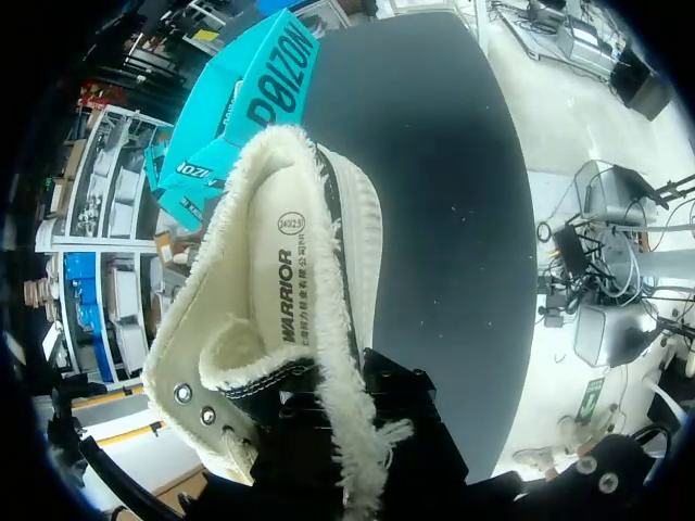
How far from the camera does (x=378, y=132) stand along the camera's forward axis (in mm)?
306

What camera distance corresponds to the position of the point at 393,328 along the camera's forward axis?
0.973 feet

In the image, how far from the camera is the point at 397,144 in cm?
29.3

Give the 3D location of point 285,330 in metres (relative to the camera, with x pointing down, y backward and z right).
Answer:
(0.032, -0.111, -0.036)

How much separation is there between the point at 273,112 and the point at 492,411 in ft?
1.847

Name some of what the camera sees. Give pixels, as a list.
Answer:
- shoe [288, 283]

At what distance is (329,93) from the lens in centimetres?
34.2

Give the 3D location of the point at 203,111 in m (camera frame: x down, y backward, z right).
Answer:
(-0.399, -0.383, -0.383)

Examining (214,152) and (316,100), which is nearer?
(214,152)

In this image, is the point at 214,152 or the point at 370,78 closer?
the point at 214,152

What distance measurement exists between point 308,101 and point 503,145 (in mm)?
359

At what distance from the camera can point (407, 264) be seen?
0.290m

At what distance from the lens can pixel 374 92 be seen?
30.7cm

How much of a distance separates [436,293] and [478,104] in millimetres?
292

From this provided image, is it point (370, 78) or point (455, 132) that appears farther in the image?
point (370, 78)

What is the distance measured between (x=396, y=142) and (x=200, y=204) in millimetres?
1590

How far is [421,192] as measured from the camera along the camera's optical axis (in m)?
0.282

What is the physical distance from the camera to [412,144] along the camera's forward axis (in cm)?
28.5
